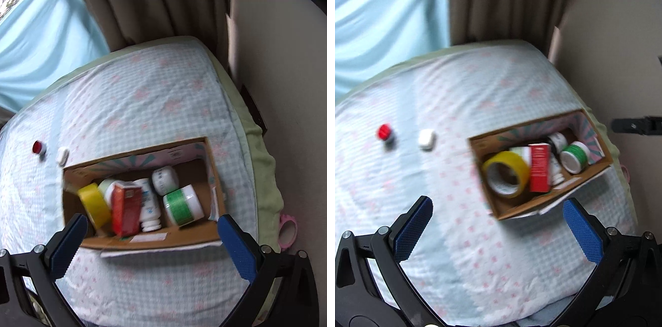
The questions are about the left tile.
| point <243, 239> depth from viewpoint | 75 mm |
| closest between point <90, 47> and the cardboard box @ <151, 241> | the cardboard box @ <151, 241> |
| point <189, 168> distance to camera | 334 mm |
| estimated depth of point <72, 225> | 82 mm |
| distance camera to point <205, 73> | 404 mm |
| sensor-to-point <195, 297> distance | 245 mm |
